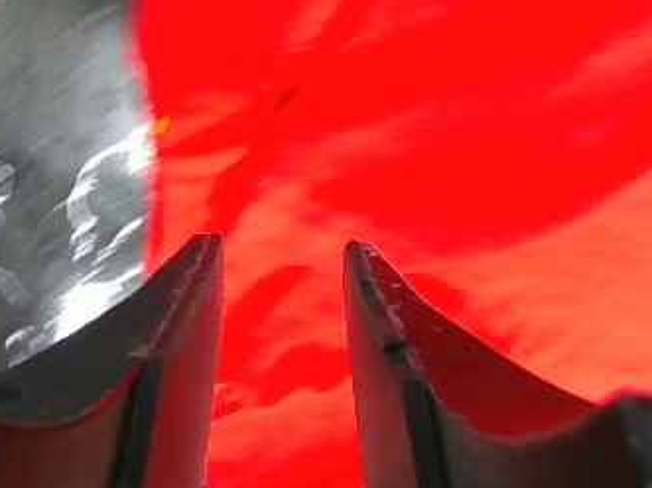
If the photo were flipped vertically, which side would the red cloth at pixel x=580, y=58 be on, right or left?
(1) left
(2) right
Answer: (2) right
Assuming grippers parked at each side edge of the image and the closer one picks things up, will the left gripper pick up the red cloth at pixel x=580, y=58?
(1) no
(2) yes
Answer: (1) no
